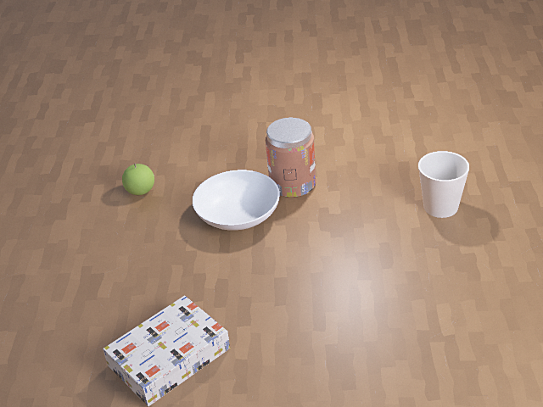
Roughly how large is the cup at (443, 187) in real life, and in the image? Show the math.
Actual size: about 11.8 cm
Opposite edges: (443, 151), (443, 217)
Size in pixels = 217 - 151 = 66 px
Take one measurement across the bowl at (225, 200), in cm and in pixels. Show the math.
Actual size: about 15.5 cm
Opposite edges: (193, 200), (277, 200)
Size in pixels = 277 - 193 = 84 px
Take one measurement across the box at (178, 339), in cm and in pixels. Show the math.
Actual size: about 16.0 cm
Opposite edges: (122, 379), (210, 317)
Size in pixels = sqrt((210 - 122)^2 + (379 - 317)^2) = 108 px
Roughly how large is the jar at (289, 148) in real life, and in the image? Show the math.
Actual size: about 14.6 cm
Opposite edges: (288, 118), (292, 196)
Size in pixels = sqrt((292 - 288)^2 + (196 - 118)^2) = 78 px
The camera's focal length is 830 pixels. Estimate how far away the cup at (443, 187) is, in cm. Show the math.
Distance = focal length * actual size / size in pixels = 830 * 11.8 / 66 = 148.4 cm
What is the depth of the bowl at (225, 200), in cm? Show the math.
Distance = focal length * actual size / size in pixels = 830 * 15.5 / 84 = 153.2 cm
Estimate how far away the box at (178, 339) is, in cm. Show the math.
Distance = focal length * actual size / size in pixels = 830 * 16.0 / 108 = 123.0 cm
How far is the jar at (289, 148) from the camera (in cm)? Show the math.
Distance = focal length * actual size / size in pixels = 830 * 14.6 / 78 = 155.4 cm
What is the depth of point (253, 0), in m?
2.227
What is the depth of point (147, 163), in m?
1.683
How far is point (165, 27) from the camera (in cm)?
214.2
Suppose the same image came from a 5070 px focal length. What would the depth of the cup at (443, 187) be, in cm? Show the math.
Distance = focal length * actual size / size in pixels = 5070 * 11.8 / 66 = 906.5 cm
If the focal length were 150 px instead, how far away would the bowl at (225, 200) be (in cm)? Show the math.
Distance = focal length * actual size / size in pixels = 150 * 15.5 / 84 = 27.7 cm
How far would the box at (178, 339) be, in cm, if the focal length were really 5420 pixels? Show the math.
Distance = focal length * actual size / size in pixels = 5420 * 16.0 / 108 = 803.0 cm
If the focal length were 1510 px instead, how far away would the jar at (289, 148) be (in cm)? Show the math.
Distance = focal length * actual size / size in pixels = 1510 * 14.6 / 78 = 282.6 cm
